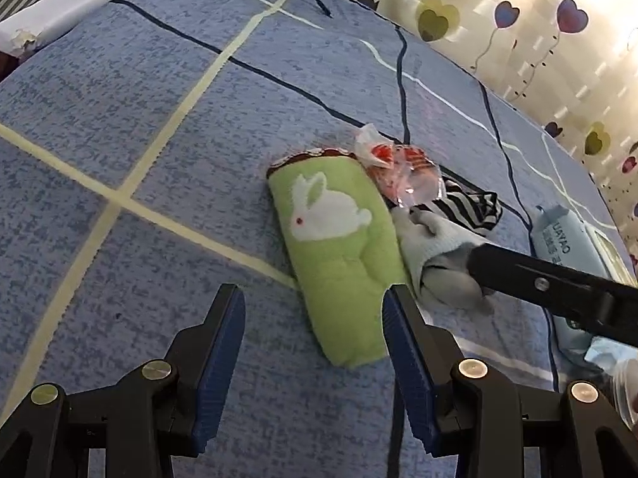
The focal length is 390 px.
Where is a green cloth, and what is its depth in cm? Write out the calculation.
Location: (335, 220)
Edges: (294, 273), (397, 241)
Size in the image = √((397 − 294)² + (273 − 241)²) = 108 px
Physical size ≈ 5.4 cm
Depth = focal length × physical size / size in the image = 390 × 5.4 / 108 = 19.5 cm
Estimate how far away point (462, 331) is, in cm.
22.5
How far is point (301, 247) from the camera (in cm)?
18.9
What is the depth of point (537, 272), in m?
0.138
